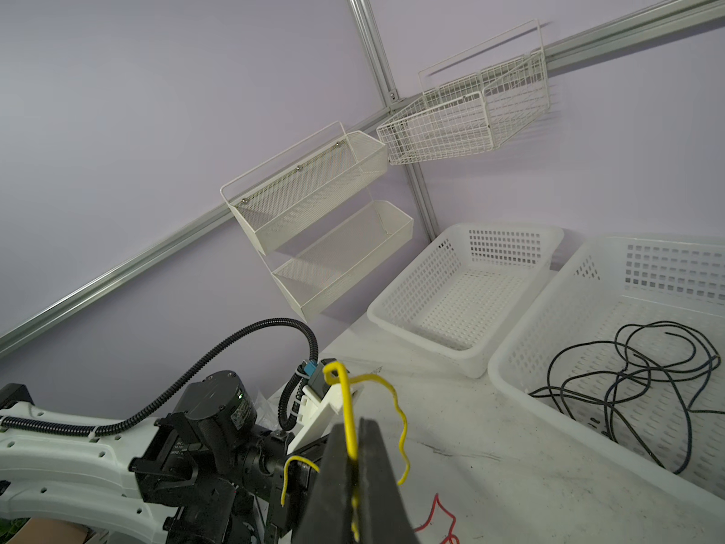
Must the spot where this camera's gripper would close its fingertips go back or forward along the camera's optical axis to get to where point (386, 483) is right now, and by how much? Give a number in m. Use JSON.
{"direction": "back", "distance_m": 0.026}

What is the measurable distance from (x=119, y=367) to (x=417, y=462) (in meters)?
0.584

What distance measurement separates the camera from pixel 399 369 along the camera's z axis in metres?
0.632

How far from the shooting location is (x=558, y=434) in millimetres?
432

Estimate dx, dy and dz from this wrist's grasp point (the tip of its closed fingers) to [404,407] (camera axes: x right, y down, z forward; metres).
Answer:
(0.079, 0.179, 0.462)

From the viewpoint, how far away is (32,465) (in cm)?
29.8

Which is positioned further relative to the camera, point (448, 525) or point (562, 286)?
point (562, 286)

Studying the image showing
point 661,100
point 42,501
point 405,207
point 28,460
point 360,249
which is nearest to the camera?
point 28,460

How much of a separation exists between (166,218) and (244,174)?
0.570 feet

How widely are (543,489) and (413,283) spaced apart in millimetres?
407

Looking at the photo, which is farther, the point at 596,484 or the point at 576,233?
the point at 576,233

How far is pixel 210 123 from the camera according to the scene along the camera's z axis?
0.591 metres

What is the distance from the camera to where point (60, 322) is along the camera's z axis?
0.530 m

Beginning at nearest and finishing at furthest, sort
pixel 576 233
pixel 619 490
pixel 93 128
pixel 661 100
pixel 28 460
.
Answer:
pixel 28 460 < pixel 619 490 < pixel 661 100 < pixel 93 128 < pixel 576 233

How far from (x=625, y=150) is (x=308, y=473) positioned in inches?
23.84

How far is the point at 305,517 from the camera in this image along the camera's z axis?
0.062 metres

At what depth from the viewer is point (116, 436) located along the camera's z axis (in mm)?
312

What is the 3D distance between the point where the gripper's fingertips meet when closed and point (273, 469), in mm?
247

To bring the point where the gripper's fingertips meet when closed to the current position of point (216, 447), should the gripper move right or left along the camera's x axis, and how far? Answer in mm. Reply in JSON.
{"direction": "left", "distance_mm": 133}

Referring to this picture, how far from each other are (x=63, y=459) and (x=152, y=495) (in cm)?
9.3

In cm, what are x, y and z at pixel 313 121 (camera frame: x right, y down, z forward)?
(-11.6, -33.0, 70.0)

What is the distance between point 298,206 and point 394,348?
35.4cm

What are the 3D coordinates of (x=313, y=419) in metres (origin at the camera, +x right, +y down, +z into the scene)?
(-0.047, 0.132, 0.295)

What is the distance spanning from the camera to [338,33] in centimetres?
68.5

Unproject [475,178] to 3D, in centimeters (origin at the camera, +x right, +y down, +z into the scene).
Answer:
(26.9, -21.1, 73.9)

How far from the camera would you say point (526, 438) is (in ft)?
1.452

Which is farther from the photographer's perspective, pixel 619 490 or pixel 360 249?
pixel 360 249
